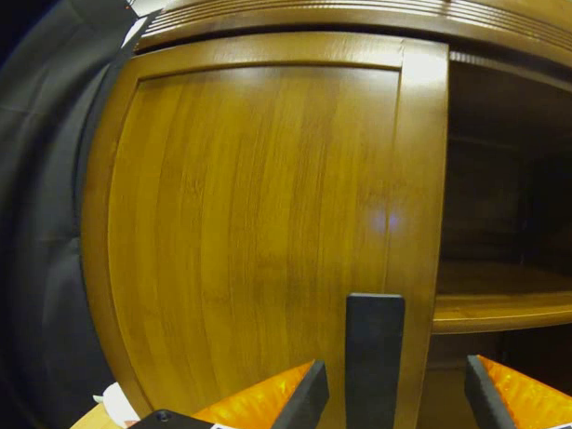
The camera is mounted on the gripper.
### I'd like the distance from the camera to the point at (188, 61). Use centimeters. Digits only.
19.7

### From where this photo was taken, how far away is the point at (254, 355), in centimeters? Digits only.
19.2

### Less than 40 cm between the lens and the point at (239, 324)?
Yes

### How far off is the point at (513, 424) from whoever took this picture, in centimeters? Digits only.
5.2

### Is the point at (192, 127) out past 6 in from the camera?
Yes

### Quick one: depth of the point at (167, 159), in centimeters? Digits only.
20.2

